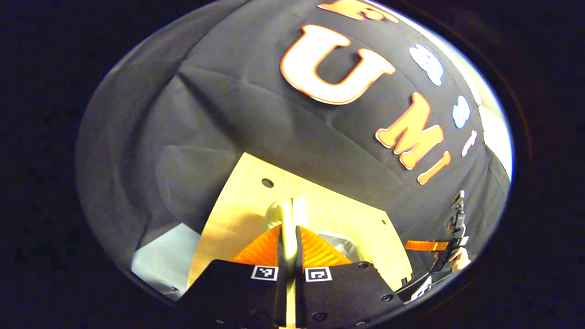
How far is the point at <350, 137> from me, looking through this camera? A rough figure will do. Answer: 54 cm.
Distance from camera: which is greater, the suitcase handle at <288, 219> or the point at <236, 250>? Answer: The point at <236, 250>.
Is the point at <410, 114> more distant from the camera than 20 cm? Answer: Yes.
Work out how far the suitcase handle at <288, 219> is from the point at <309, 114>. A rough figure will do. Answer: 45 cm.
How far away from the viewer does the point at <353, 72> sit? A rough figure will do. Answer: 34 cm.
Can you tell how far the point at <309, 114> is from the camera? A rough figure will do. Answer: 49 cm.
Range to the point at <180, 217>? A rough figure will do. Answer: 67 cm.
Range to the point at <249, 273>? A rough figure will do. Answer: 6 cm.
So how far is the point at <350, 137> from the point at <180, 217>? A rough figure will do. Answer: 107 cm.
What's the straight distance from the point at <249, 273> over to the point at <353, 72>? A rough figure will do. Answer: 55 cm.
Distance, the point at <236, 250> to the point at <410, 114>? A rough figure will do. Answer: 77 cm.
